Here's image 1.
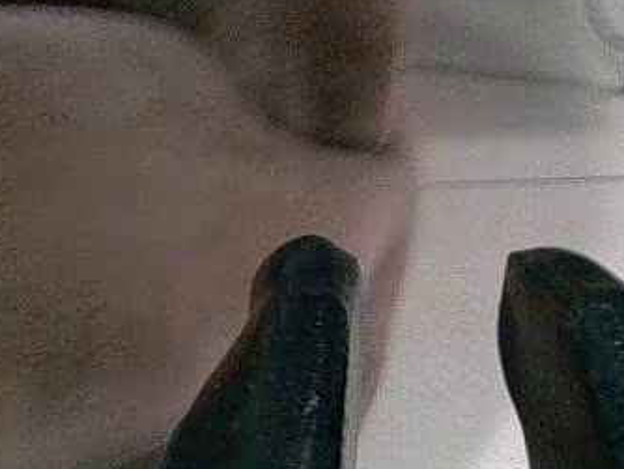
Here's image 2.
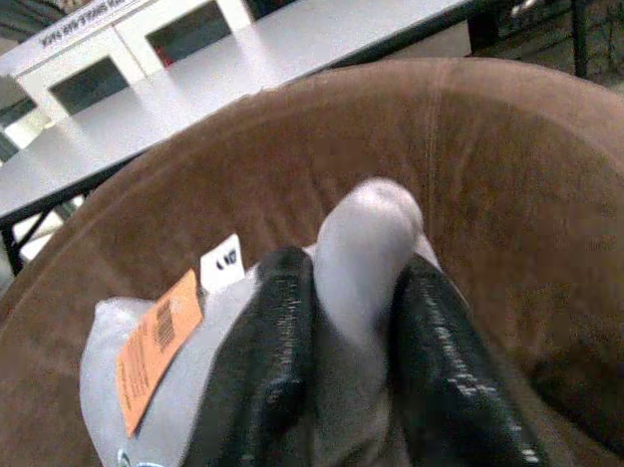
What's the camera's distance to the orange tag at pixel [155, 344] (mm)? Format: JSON {"value_mm": 146}
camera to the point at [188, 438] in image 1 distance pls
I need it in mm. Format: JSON {"value_mm": 64}
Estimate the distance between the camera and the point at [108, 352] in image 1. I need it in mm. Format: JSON {"value_mm": 487}
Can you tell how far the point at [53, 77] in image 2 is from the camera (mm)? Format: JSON {"value_mm": 1163}
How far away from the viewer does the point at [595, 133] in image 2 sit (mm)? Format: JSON {"value_mm": 314}
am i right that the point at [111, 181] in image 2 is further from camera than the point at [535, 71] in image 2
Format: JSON {"value": true}
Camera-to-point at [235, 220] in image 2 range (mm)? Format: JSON {"value_mm": 500}
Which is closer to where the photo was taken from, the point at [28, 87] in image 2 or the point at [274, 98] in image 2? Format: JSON {"value": "point at [274, 98] in image 2"}
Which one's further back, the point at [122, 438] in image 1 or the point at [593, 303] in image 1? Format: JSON {"value": "point at [122, 438] in image 1"}
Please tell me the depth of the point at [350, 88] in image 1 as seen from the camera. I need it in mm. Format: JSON {"value_mm": 553}
